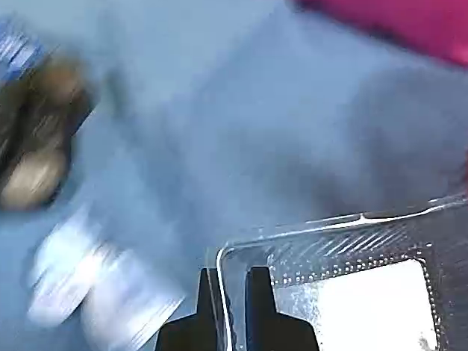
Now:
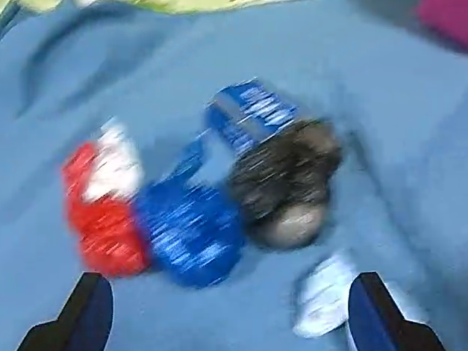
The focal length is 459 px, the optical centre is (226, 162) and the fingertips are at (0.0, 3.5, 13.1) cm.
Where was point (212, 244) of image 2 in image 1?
out of view
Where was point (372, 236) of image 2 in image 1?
[122, 195]
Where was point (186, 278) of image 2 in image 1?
out of view
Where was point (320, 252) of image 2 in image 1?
[58, 216]
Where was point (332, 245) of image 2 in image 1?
[72, 208]
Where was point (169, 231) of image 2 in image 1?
out of view
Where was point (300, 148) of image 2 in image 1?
[35, 94]
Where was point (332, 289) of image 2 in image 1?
[63, 263]
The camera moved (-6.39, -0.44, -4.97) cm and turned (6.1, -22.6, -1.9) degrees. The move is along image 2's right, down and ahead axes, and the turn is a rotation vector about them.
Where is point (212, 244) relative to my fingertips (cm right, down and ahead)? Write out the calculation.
In image 1: out of view, so can't triangulate
Depth ~ 31.6 cm
Right of the camera = (x - centre x) * depth / focal length = (212 - 226) * 31.6 / 459 = -1.0 cm
Down from the camera = (y - centre y) * depth / focal length = (244 - 162) * 31.6 / 459 = 5.6 cm
From the fingertips = (right, down, depth) - fingertips = (-1.0, 5.6, 31.6) - (0.0, 3.5, 13.1) = (-1.0, 2.1, 18.5) cm
If I closed now, would that point be between the fingertips? no
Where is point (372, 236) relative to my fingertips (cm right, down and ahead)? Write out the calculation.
In image 1: (122, 195)
Lens distortion: too large to triangulate
Depth ~ 33.0 cm
Right of the camera ~ 10.9 cm
Down from the camera ~ 5.6 cm
From the fingertips = (right, down, depth) - fingertips = (10.9, 5.6, 33.0) - (0.0, 3.5, 13.1) = (10.9, 2.1, 19.9) cm
If I closed now, would that point be between the fingertips? no
